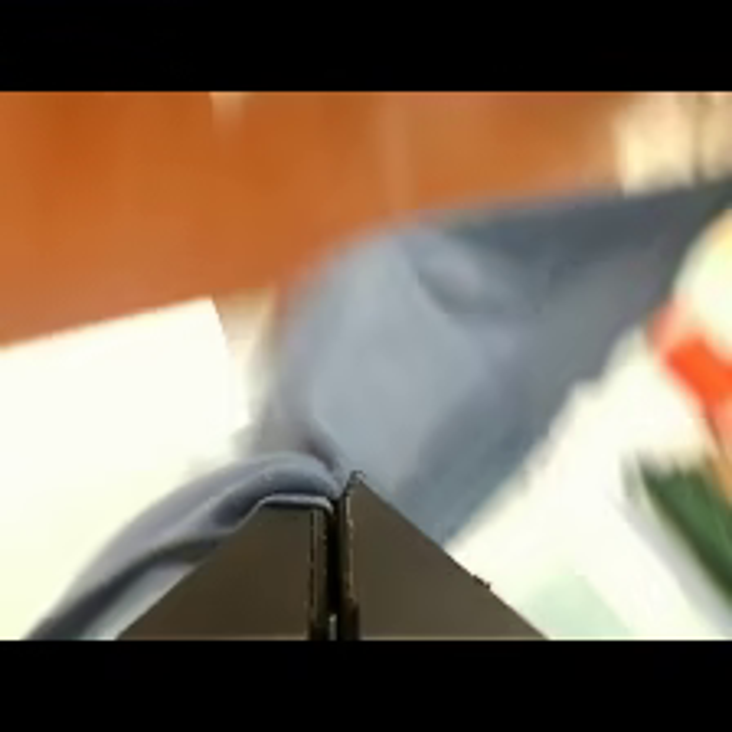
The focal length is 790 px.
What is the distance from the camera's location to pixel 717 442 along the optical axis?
128.6 cm

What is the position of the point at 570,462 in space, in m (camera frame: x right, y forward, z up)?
(0.320, 1.096, -0.117)

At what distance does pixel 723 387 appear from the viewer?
136.6 centimetres

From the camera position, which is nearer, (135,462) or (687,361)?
(135,462)

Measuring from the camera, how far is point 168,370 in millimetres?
843

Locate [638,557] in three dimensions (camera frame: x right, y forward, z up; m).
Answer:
(0.391, 1.030, -0.235)

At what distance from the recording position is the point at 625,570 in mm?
1000

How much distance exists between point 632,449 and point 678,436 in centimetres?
13.1

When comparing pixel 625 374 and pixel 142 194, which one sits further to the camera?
pixel 625 374

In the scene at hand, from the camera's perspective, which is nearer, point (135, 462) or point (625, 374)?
point (135, 462)

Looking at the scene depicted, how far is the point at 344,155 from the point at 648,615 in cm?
66.4

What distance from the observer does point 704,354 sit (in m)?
1.392

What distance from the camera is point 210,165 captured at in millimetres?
823

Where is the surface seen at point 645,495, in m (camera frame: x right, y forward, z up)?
(0.436, 1.126, -0.167)

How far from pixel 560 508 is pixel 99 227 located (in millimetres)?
662

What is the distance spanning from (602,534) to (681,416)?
391 millimetres

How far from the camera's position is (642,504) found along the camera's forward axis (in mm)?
1108

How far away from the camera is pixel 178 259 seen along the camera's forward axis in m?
0.822

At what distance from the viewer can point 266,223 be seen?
847 millimetres

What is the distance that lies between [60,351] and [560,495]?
0.652 m

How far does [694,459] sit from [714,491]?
2.78 inches
